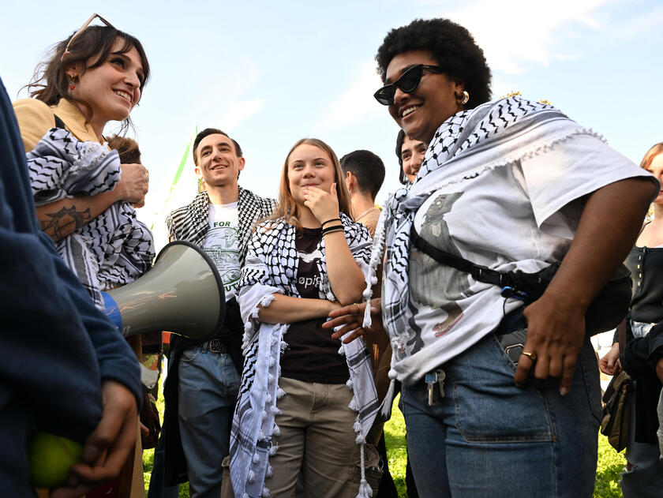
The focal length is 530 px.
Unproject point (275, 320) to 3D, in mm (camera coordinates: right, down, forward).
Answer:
(-292, 371, 2754)

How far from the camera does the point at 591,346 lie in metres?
1.49

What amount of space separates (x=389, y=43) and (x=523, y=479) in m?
1.71

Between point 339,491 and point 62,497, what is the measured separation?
1957 millimetres

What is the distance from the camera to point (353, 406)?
2604 mm

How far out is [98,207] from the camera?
201cm

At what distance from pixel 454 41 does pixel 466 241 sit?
0.97 metres

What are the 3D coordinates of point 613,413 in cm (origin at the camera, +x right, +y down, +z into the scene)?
(176, 102, 332)

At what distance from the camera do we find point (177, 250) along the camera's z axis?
2.46 meters

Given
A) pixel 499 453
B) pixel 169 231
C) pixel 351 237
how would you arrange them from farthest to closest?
pixel 169 231, pixel 351 237, pixel 499 453

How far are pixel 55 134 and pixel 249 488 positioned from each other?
1744mm

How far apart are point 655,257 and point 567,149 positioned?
87.5 inches

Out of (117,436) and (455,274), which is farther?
(455,274)

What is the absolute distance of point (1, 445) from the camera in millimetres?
720

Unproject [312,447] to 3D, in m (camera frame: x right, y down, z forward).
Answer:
(-0.10, 0.99, 2.66)

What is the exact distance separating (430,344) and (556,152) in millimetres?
632

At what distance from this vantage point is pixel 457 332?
1468mm

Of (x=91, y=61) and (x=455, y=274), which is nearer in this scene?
(x=455, y=274)

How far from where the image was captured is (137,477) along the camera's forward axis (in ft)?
6.70

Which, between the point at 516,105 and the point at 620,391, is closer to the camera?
the point at 516,105

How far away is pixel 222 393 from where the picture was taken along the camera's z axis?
3258 mm

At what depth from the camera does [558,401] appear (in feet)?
4.55

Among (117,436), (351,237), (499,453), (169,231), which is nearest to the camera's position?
(117,436)
